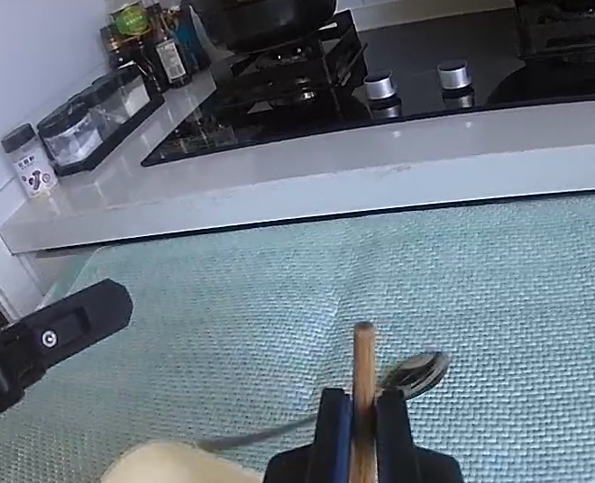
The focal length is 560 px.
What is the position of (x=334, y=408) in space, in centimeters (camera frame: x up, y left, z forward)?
(-3.6, -0.8, 11.5)

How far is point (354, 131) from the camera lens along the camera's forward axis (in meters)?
0.617

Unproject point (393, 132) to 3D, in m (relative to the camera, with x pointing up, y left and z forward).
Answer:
(0.118, -0.101, 0.582)

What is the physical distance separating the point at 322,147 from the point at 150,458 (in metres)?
0.434

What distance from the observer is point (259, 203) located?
0.595m

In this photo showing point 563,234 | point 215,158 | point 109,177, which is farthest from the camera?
point 109,177

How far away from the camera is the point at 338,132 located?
625mm

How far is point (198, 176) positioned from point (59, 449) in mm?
350

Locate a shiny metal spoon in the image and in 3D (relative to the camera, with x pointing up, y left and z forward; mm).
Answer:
[414, 371], at (-94, -83, 388)

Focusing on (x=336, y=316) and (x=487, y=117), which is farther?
(x=487, y=117)

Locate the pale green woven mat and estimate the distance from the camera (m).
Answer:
(594,356), 0.340 m

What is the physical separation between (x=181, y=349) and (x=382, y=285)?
7.50 inches

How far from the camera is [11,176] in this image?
0.808 m

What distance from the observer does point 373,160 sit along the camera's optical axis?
0.545 metres

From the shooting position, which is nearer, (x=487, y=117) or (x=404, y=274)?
(x=404, y=274)

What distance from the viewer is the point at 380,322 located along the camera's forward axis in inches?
17.48

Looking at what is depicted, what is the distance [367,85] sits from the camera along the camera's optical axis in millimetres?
633

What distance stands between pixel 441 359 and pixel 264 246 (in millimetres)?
249

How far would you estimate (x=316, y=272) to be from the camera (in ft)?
1.706
